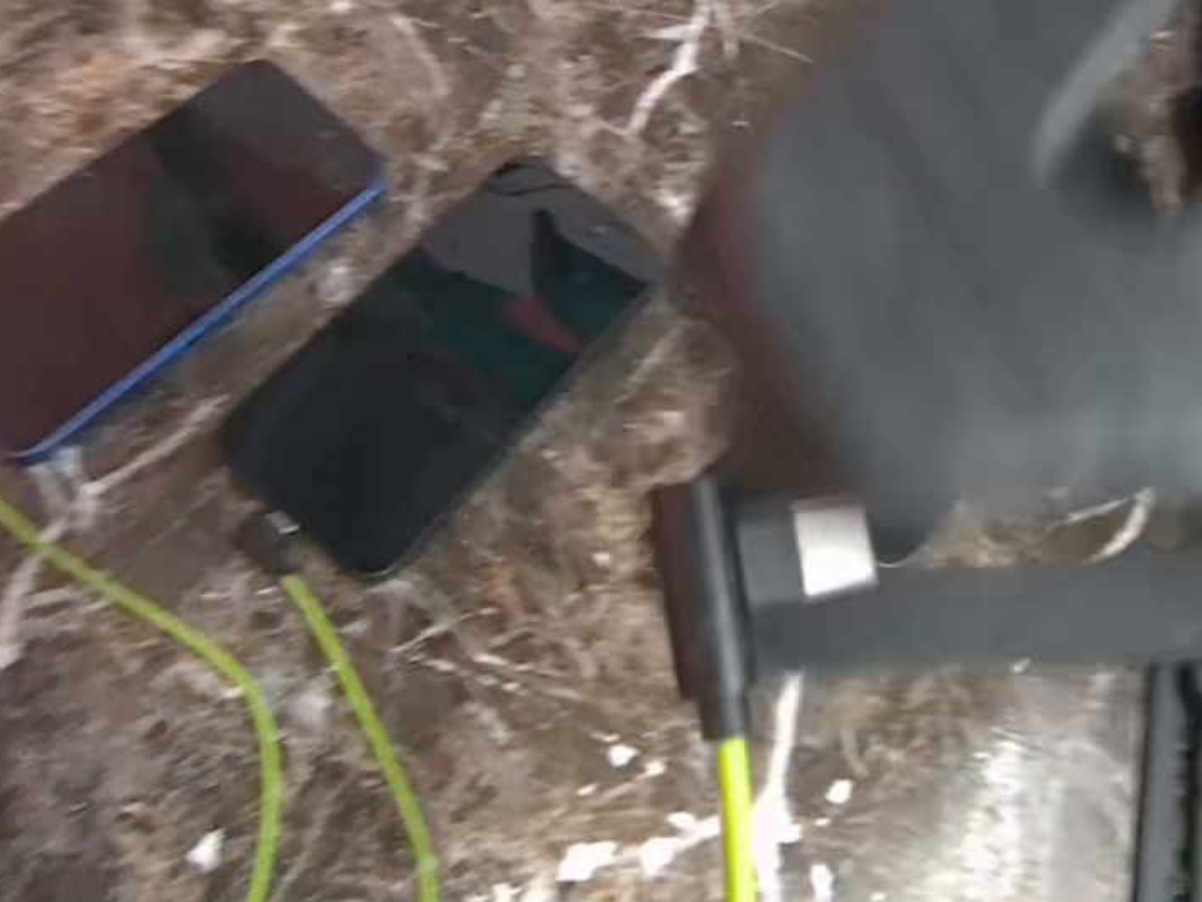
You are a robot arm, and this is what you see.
The black phone located at (427, 374): how wide? Answer in a sentence. -> My estimate is 70 millimetres.
How long is the black phone located at (427, 374) physically? Tell me briefly. -> 146 millimetres.
